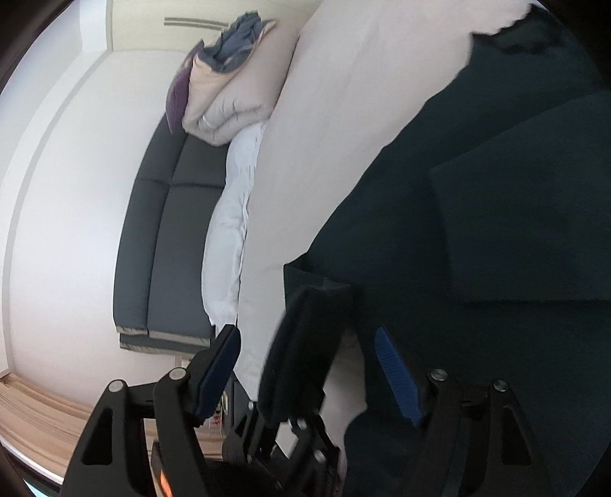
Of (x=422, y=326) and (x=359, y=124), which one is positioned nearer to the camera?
(x=422, y=326)

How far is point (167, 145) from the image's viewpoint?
1208 millimetres

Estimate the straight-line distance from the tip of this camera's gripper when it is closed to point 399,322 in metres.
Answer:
0.104

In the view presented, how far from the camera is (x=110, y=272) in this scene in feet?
3.666

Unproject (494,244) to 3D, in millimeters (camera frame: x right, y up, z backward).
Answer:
(124, 14, -121)

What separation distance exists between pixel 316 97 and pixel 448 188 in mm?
479

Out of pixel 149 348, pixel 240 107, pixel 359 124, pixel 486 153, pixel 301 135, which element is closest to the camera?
pixel 486 153

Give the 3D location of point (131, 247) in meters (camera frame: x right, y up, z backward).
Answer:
(-1.042, 0.110, -1.105)

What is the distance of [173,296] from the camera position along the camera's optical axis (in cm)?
117.2

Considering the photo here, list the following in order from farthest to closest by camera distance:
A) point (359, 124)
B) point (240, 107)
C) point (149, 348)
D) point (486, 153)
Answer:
1. point (149, 348)
2. point (240, 107)
3. point (359, 124)
4. point (486, 153)

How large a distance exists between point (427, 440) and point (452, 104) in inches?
9.41

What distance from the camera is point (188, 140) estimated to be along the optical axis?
4.095 ft

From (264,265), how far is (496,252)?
0.567 metres

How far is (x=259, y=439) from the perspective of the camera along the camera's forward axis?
113 mm

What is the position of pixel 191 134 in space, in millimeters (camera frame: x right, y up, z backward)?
(-780, 876, -1253)

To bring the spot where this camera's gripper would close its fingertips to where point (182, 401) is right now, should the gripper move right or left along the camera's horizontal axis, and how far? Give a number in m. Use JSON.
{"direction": "left", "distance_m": 0.044}

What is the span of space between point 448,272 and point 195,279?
4.223 ft

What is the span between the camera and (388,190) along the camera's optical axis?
22.8cm

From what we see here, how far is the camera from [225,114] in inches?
36.80

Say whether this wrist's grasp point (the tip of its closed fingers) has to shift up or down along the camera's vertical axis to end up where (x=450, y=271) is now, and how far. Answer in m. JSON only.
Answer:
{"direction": "up", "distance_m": 0.033}

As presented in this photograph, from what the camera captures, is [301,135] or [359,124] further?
[301,135]

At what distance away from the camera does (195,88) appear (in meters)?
0.785

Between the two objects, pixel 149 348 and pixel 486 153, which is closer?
pixel 486 153

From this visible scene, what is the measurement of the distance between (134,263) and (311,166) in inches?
48.42

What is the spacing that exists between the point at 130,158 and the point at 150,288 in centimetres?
103.5

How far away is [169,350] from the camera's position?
120.2 cm

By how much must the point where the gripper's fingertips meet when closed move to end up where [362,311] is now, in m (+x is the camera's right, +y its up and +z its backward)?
(0.054, -0.009, -0.101)
